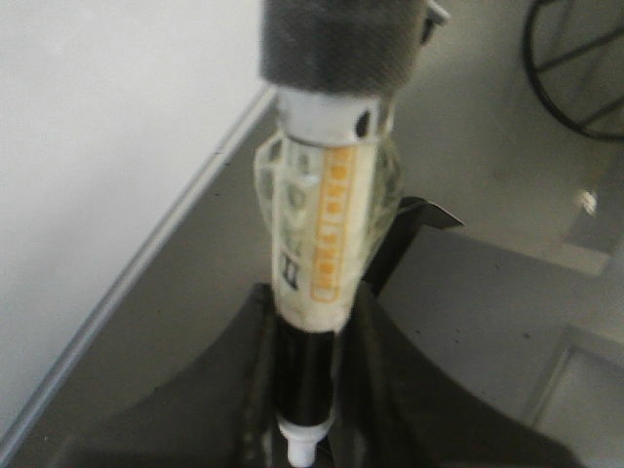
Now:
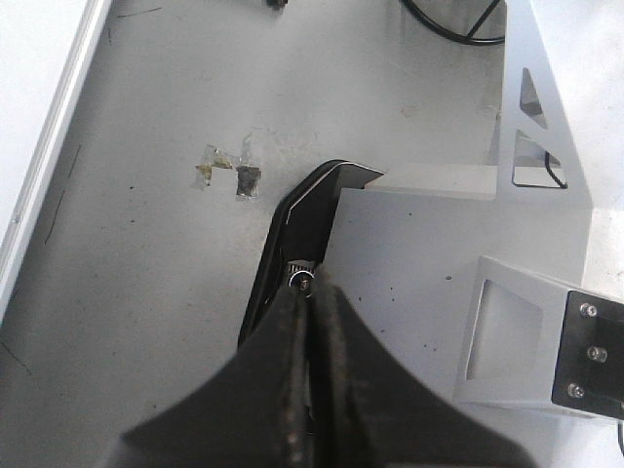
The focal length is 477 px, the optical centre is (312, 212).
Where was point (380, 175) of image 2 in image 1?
[459, 224]
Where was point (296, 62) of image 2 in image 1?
[411, 97]
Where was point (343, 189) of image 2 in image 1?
[424, 226]
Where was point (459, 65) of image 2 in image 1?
[562, 149]
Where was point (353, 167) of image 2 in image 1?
[437, 209]
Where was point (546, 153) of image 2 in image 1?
out of view
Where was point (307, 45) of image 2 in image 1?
[426, 85]
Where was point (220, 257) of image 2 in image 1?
hidden
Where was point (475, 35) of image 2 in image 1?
[588, 126]
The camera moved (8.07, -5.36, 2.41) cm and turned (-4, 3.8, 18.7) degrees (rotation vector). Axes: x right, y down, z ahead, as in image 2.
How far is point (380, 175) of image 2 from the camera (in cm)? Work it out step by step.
Match in image 1: (459, 224)
Lens distortion: small
Without the rotation = (459, 224) rotated by (4, -3.8, -18.7) degrees = (417, 149)
Parallax in x = 417 - 380 = 37 px
Pixels from centre = 417 - 312 = 105 px
Depth = (focal length * move right - pixels from centre * move ahead) / parallax = (477 * 8.07 - 105 * 2.41) / 37 = (3849.39 - 253.05) / 37 = 3596.34 / 37 = 97.2 cm
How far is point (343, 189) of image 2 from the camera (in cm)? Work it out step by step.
Match in image 1: (424, 226)
Lens distortion: small
Without the rotation = (424, 226) rotated by (4, -3.8, -18.7) degrees = (385, 162)
Parallax in x = 385 - 343 = 42 px
Pixels from centre = 385 - 312 = 73 px
Depth = (focal length * move right - pixels from centre * move ahead) / parallax = (477 * 8.07 - 73 * 2.41) / 42 = (3849.39 - 175.93) / 42 = 3673.46 / 42 = 87.5 cm
